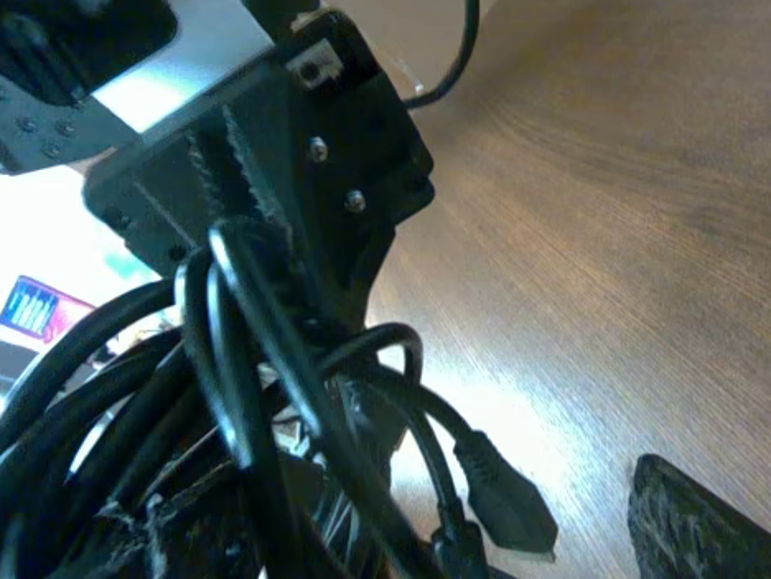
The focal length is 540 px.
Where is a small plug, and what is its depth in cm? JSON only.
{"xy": [506, 502], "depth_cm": 15.0}
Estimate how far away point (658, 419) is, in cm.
27.4
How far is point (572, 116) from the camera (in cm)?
49.2
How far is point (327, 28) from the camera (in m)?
0.165
